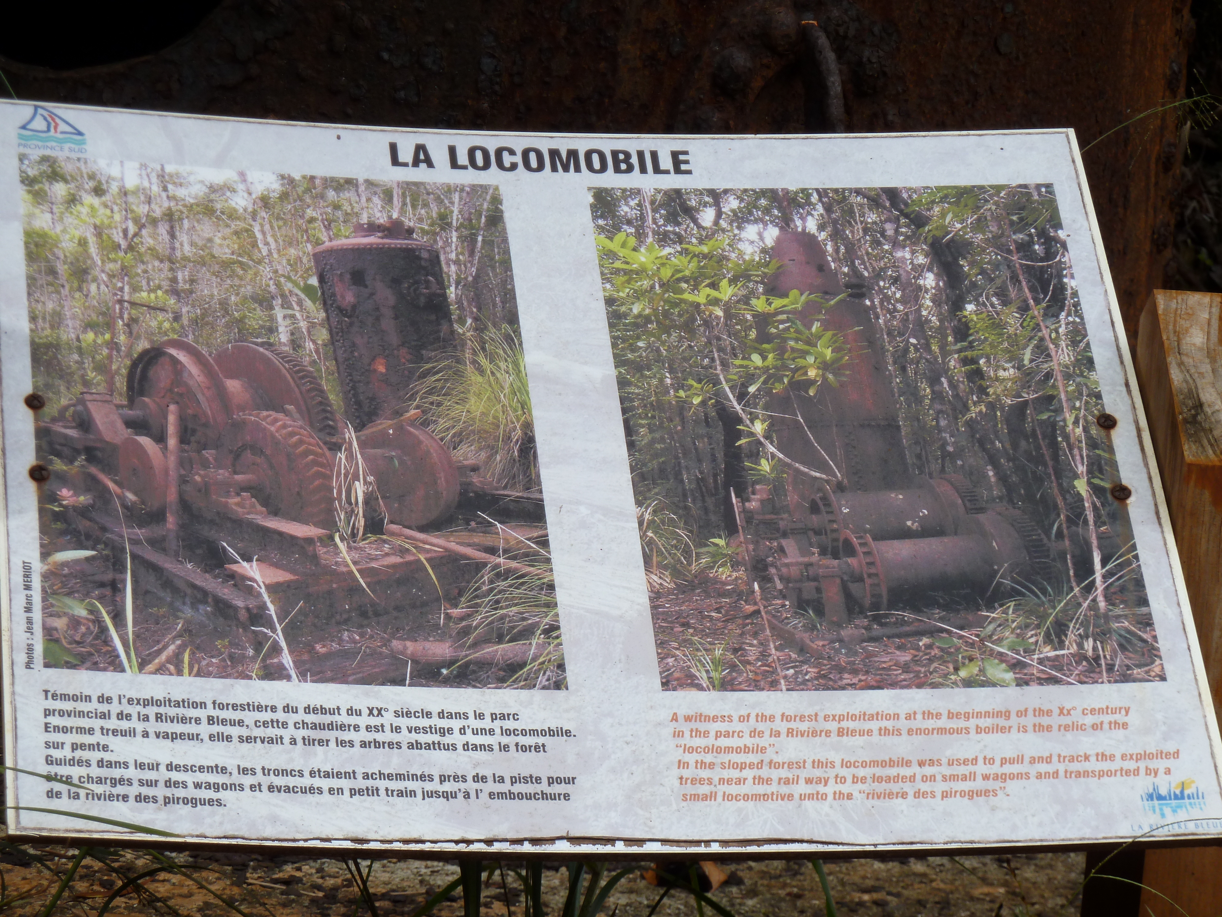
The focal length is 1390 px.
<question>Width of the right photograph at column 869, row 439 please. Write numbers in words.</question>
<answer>Thirty-seven centimetres</answer>
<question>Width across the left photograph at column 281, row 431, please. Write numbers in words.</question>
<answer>Forty centimetres</answer>
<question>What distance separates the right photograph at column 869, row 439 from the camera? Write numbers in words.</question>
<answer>Ninety-three centimetres</answer>
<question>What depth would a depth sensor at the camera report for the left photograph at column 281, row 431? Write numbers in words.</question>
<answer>Ninety centimetres</answer>
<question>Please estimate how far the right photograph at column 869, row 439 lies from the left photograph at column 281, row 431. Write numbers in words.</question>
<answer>Thirty-nine centimetres</answer>
